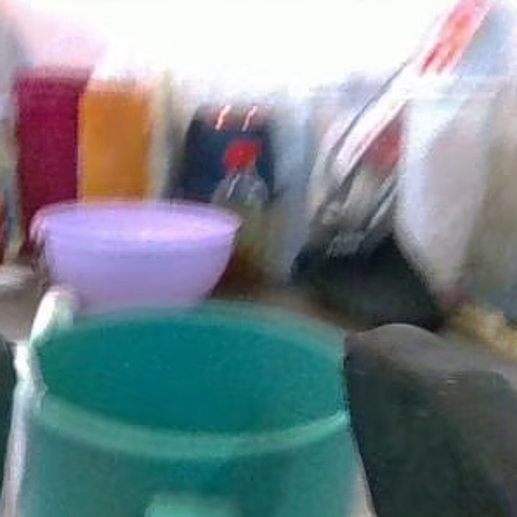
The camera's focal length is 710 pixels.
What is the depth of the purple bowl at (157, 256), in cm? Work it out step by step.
True size ≈ 12.1 cm
Endpoints: (45, 256), (229, 256)
Size in the image = 229 - 45 = 184 px
Depth = focal length × true size / size in the image = 710 × 12.1 / 184 = 46.7 cm
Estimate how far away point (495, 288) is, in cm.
51.6
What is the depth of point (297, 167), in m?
0.55
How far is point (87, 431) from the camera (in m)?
0.13
